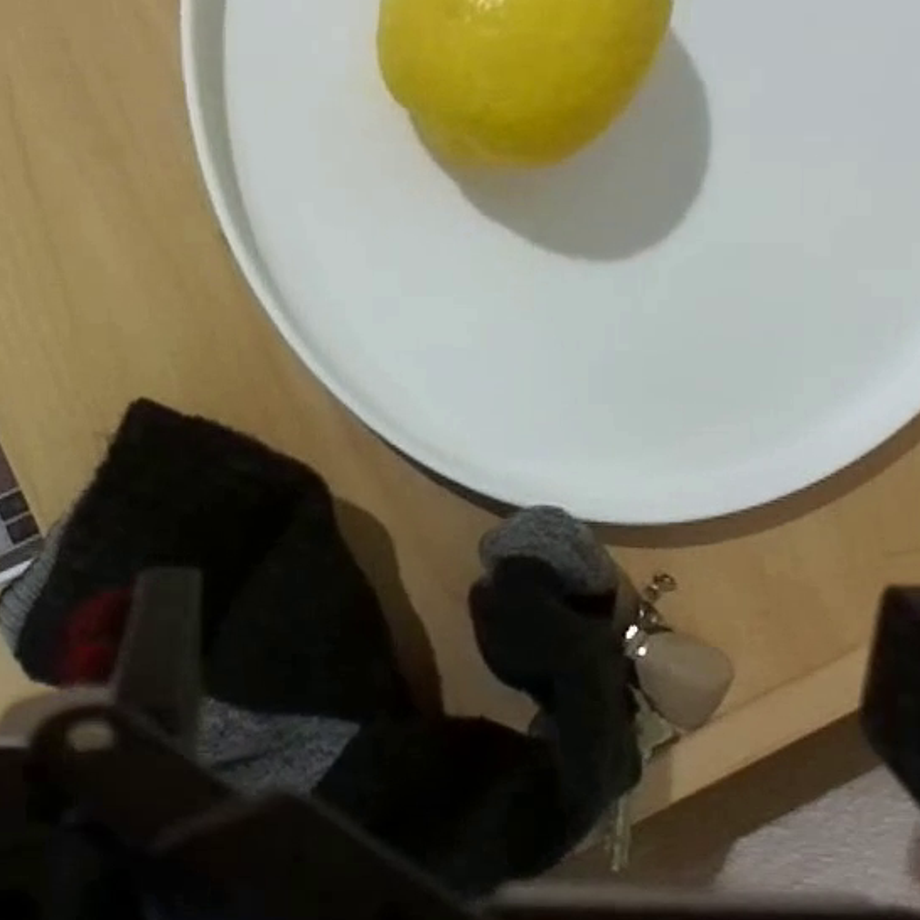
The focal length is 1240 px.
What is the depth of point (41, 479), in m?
0.331
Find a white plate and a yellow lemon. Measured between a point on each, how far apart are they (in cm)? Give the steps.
White plate: at (860, 236), depth: about 36.7 cm
Yellow lemon: at (526, 16), depth: about 26.8 cm
Gap in the image plane: about 11.9 cm
Depth gap = 36.7 - 26.8 = 9.9 cm
Distance = sqrt(gap in the image plane^2 + depth gap^2) = sqrt(11.9^2 + 9.9^2) = 15.5 cm
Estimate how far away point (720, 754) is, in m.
0.387
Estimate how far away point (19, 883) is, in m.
0.112
